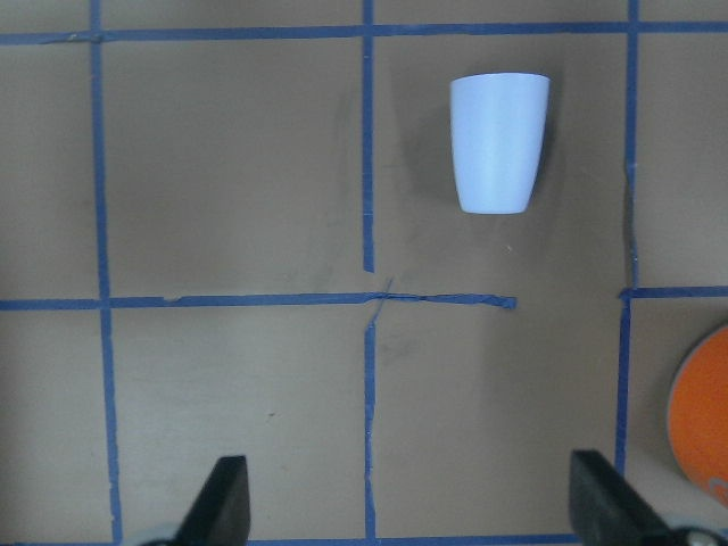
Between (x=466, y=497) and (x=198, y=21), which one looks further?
(x=466, y=497)

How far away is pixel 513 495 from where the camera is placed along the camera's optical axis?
50.4 centimetres

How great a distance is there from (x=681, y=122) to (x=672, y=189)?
0.06m

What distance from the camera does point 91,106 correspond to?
47.2 centimetres

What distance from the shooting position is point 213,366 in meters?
0.49

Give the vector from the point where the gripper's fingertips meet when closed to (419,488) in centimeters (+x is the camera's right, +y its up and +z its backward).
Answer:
(3.9, -14.6, -34.3)

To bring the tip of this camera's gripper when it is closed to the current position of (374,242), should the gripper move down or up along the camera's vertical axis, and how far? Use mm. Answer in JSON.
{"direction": "up", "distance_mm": 87}

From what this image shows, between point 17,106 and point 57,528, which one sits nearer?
point 17,106

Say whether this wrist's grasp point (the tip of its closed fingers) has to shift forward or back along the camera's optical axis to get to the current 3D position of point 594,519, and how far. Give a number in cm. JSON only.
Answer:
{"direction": "back", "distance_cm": 3.1}

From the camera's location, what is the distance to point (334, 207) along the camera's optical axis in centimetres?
48.0

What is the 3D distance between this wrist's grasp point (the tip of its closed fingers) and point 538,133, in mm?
336

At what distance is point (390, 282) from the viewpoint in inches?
19.15

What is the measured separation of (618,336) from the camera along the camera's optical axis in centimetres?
49.1

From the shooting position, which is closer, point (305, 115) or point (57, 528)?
point (305, 115)

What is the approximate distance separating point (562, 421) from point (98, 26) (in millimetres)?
555

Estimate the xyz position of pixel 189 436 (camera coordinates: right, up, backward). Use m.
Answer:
(-0.166, -0.152, -0.499)

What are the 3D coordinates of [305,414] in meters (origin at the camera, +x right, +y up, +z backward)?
(-0.056, -0.131, -0.497)

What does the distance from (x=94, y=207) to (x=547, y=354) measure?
17.23 inches

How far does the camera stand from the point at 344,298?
488 millimetres

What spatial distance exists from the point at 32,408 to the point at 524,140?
504mm

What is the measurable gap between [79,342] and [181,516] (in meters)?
0.19

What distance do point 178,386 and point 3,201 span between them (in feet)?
0.76

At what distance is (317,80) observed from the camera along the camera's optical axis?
47.0 cm

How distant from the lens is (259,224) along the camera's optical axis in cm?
48.1

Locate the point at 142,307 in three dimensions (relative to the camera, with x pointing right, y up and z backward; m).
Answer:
(-0.206, -0.030, -0.488)
